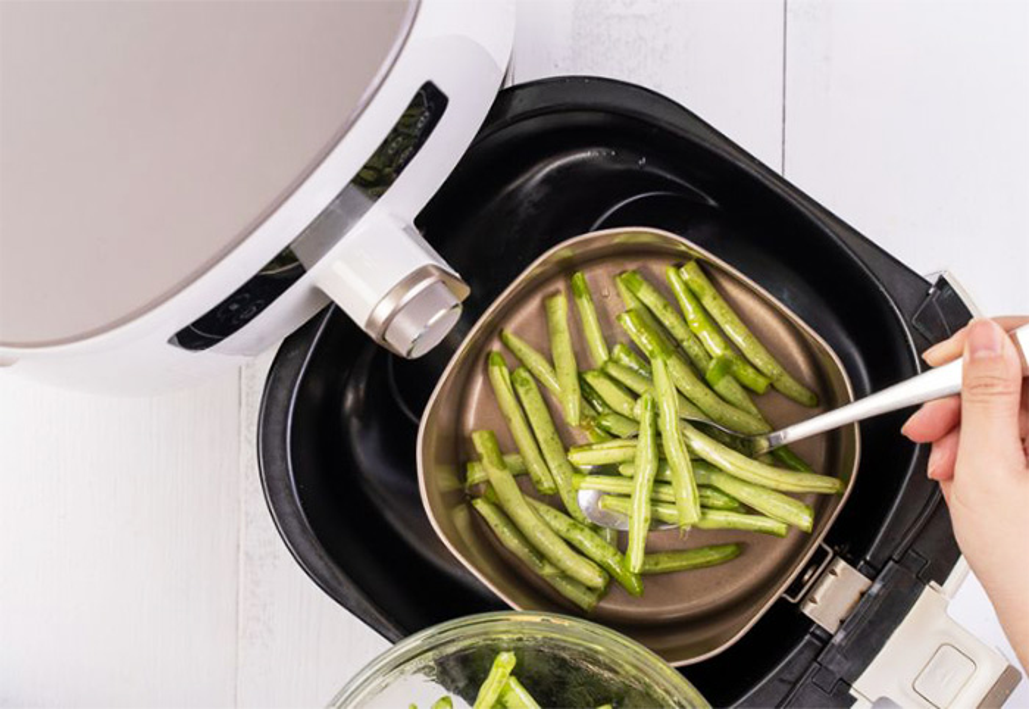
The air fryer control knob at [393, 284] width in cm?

3.9

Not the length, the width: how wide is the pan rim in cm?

16.7

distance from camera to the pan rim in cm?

72.0

